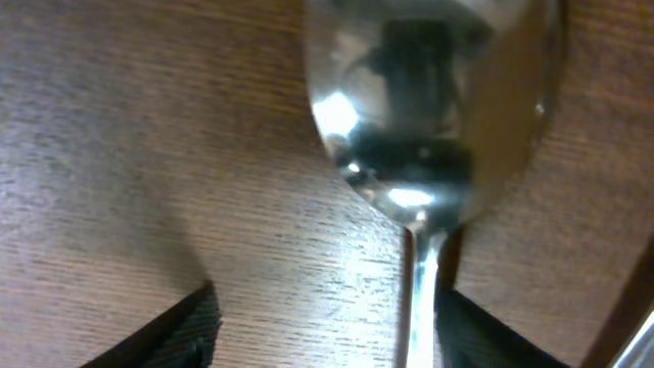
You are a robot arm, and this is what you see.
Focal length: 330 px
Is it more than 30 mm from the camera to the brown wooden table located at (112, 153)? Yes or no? yes
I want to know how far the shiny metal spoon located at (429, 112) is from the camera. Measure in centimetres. approximately 6.2 cm
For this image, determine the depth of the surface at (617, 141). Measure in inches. approximately 2.8 in
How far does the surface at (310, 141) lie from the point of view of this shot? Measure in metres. approximately 0.071 m
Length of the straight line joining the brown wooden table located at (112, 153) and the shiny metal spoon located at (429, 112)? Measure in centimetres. approximately 6.8 cm
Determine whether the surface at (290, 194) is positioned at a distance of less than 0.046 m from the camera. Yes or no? no
